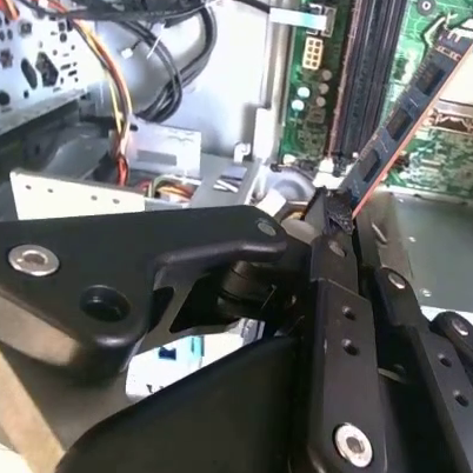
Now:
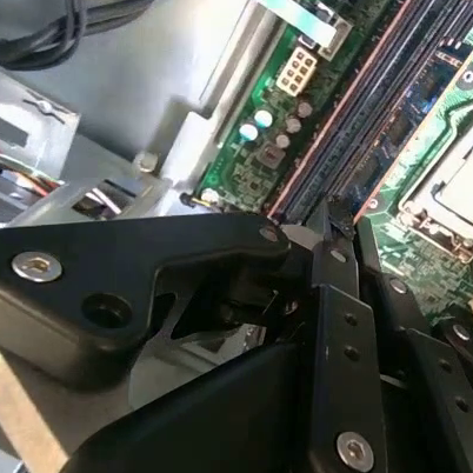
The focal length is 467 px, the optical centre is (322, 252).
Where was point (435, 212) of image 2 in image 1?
[443, 108]
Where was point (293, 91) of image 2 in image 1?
[315, 66]
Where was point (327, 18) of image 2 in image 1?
[319, 11]
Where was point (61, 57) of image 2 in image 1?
[175, 105]
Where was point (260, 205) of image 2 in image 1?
[323, 152]
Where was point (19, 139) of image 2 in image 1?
[172, 161]
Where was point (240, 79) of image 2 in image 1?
[280, 74]
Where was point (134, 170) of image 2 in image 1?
[237, 159]
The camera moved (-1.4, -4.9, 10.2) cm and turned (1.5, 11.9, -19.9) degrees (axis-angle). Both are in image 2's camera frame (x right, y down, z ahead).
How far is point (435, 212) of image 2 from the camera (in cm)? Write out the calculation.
Same point in image 1: (443, 108)
Lens distortion: small
With the camera's turn undone = (443, 108) rotated by (-1.5, -11.9, 19.9) degrees = (382, 158)
Shift in y = 158 − 212 = -54 px
Pixels from centre = 158 − 252 = -94 px
Depth = (focal length × move down − pixels from centre × move ahead) / shift = (467 × (-4.9) − (-94) × 10.2) / (-54) = (-2288.3 − (-958.8)) / (-54) = -1329.5 / (-54) = 24.6 cm
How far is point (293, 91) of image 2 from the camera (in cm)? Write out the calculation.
Same point in image 1: (315, 66)
Lens distortion: small
With the camera's turn undone = (315, 66) rotated by (-1.5, -11.9, 19.9) degrees = (281, 70)
Shift in y = 70 − 91 = -21 px
Pixels from centre = 70 − 252 = -182 px
Depth = (focal length × move down − pixels from centre × move ahead) / shift = (467 × (-4.9) − (-182) × 10.2) / (-21) = (-2288.3 − (-1856.4)) / (-21) = -431.9 / (-21) = 20.6 cm
